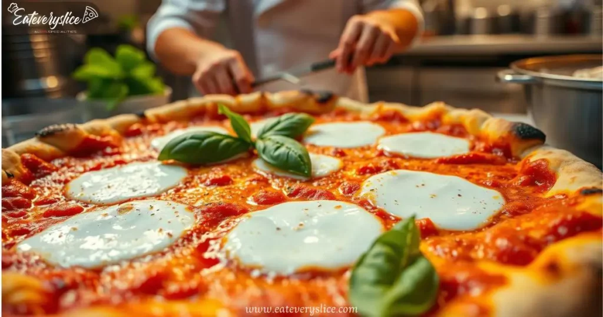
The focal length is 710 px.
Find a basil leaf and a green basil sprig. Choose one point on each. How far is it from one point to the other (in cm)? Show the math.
Basil leaf: at (203, 148), depth ~ 44.1 cm
Green basil sprig: at (233, 147), depth ~ 45.0 cm
Difference in the image plane ~ 1.8 cm
Depth difference = 45.0 - 44.1 = 0.9 cm
Total distance = sqrt(difference in the image plane**2 + depth difference**2) = sqrt(1.8**2 + 0.9**2) = 2.0 cm
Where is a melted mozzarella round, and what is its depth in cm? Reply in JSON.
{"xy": [112, 234], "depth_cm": 35.0}
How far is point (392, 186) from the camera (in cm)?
39.5
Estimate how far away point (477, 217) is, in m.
0.361
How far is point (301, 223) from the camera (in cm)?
35.4
